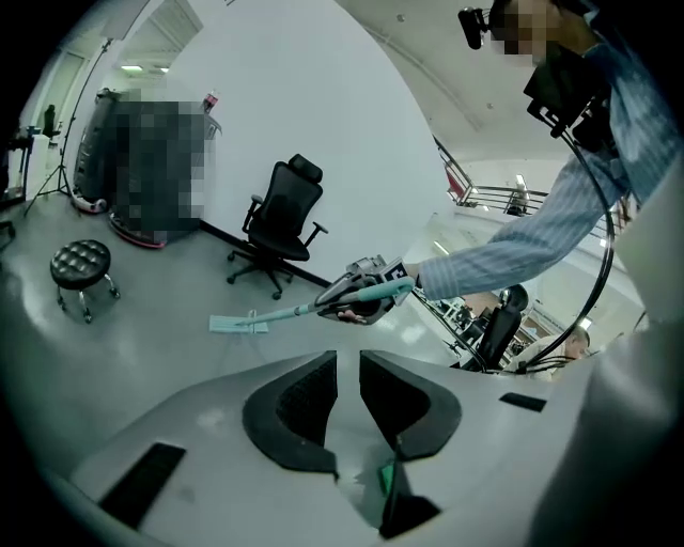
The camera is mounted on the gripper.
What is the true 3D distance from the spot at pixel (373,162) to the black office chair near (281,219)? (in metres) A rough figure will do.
1.1 m

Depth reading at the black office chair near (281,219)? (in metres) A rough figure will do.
1.4 m

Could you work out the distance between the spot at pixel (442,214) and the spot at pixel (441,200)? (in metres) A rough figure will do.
2.6 m

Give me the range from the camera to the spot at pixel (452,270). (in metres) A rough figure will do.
0.3 m

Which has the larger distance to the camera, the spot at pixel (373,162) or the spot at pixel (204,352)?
The spot at pixel (373,162)

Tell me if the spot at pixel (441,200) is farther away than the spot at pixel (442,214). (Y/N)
N

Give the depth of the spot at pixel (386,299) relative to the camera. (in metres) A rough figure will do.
0.3 m

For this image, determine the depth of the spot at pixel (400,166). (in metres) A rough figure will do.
1.6 m

